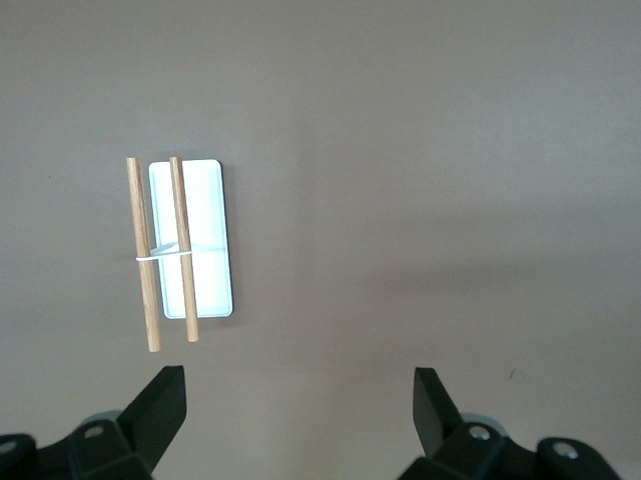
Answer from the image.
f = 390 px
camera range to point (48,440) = 64 cm
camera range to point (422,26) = 56 cm
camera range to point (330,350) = 62 cm
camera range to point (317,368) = 63 cm
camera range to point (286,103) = 57 cm
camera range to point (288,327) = 62 cm
